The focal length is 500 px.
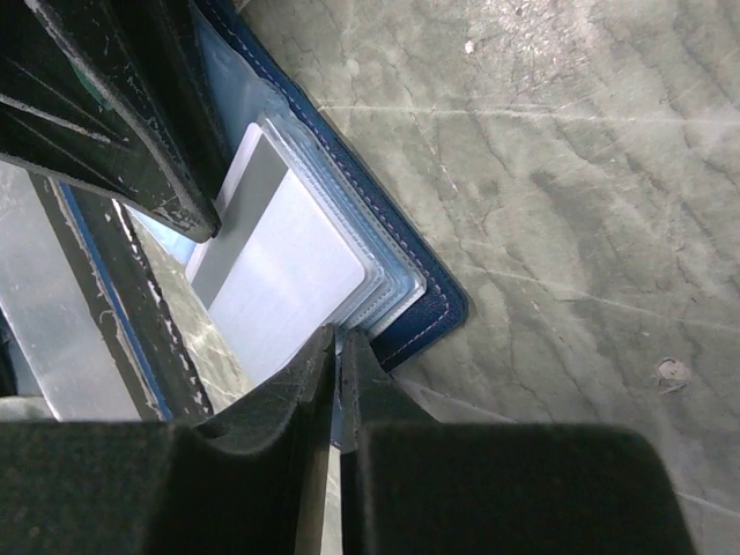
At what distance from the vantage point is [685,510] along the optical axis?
106mm

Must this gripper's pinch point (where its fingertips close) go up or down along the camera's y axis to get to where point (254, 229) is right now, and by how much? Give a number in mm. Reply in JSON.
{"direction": "up", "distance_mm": 33}

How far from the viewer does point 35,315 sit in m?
0.496

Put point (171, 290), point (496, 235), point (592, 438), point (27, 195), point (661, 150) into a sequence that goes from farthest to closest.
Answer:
point (27, 195) → point (171, 290) → point (496, 235) → point (661, 150) → point (592, 438)

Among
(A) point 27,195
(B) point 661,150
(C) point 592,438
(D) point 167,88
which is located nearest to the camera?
(C) point 592,438

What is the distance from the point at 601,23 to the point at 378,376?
0.245ft

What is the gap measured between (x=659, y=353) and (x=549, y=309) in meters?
0.022

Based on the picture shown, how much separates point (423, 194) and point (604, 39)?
0.163 feet

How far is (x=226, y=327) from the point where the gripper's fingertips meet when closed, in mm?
60

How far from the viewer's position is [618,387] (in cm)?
10.6

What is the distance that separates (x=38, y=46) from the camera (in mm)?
123

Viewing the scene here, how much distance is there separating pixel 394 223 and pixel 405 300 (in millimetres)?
20

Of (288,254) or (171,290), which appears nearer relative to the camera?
(288,254)

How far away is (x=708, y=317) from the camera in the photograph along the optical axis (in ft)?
0.295

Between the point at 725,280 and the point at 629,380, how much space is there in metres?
0.028

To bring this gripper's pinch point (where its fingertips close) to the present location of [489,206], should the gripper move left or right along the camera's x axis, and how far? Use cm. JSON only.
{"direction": "right", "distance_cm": 3.6}

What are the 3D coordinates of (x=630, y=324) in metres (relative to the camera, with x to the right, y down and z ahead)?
(0.051, 0.009, 0.100)

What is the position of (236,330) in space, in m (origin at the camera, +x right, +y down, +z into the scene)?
(-0.050, 0.019, 0.185)

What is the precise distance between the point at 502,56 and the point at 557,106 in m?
0.015

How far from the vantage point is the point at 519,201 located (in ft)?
0.347

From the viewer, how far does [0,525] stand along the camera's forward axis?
0.029 meters

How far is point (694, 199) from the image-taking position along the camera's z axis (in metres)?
0.085

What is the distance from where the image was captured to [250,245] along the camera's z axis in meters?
0.159

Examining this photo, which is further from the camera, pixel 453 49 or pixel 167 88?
pixel 167 88

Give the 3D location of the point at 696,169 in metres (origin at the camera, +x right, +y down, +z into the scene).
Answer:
(0.054, -0.018, 0.083)

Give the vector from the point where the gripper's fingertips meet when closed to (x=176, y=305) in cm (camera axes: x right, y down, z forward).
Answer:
(-8.7, -0.4, 9.9)

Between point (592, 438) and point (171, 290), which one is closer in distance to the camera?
point (592, 438)
